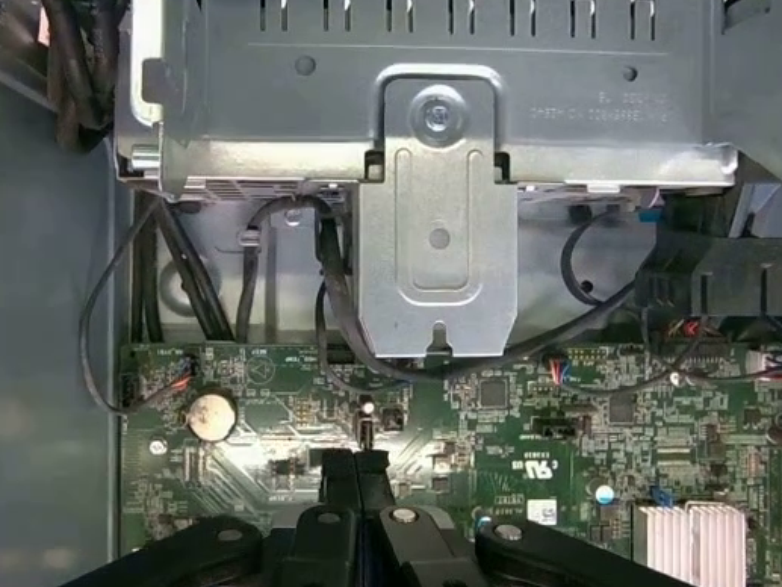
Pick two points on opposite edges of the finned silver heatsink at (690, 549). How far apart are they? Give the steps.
Real size ≈ 4.8 cm
Edge pixels: (633, 549), (744, 549)
Apparent size = 744 - 633 = 111 px
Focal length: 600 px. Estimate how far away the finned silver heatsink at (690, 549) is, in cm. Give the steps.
Distance = focal length * real size / apparent size = 600 * 4.8 / 111 = 25.9 cm
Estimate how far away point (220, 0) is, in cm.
17.9
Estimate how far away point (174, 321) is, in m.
0.28
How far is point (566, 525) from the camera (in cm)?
26.5
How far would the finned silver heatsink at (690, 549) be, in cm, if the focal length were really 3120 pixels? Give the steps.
Distance = focal length * real size / apparent size = 3120 * 4.8 / 111 = 134.9 cm
